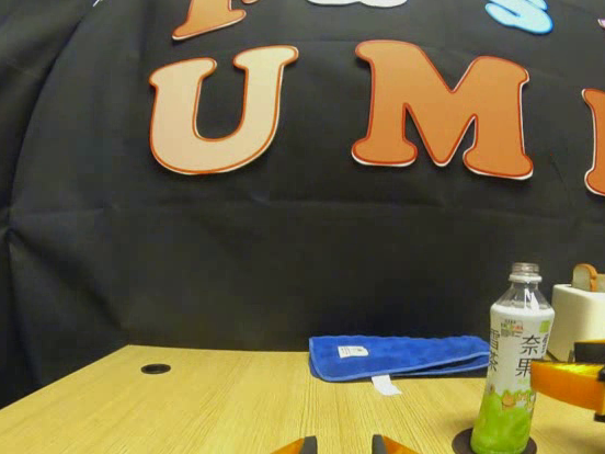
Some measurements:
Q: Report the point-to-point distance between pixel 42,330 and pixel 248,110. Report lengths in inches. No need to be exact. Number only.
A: 28
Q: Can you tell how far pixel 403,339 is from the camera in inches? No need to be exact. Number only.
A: 24
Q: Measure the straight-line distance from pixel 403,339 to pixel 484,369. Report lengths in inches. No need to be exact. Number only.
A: 7
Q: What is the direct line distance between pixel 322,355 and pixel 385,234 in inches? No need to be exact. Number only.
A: 11
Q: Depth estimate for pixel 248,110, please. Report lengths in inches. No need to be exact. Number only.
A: 26
